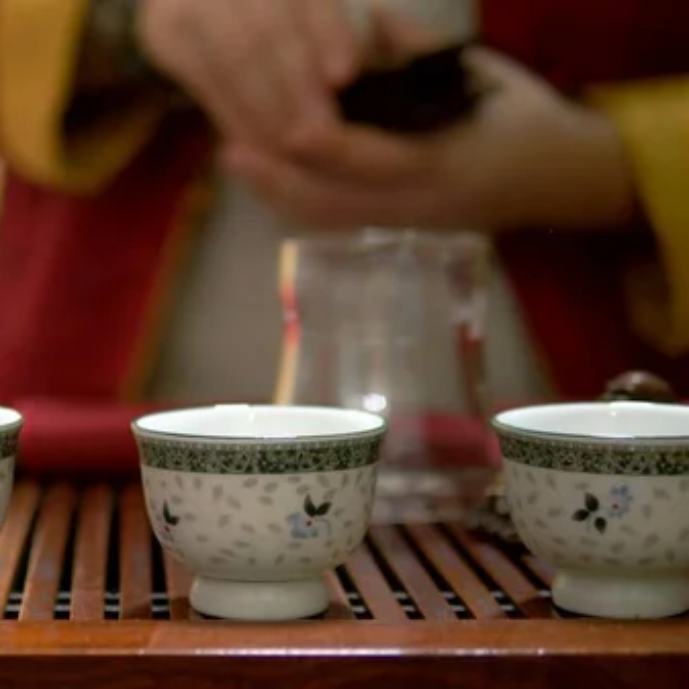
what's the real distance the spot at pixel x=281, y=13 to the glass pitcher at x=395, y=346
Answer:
0.142 meters
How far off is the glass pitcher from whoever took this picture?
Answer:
0.746 meters
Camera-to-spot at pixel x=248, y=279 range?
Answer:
0.921 meters
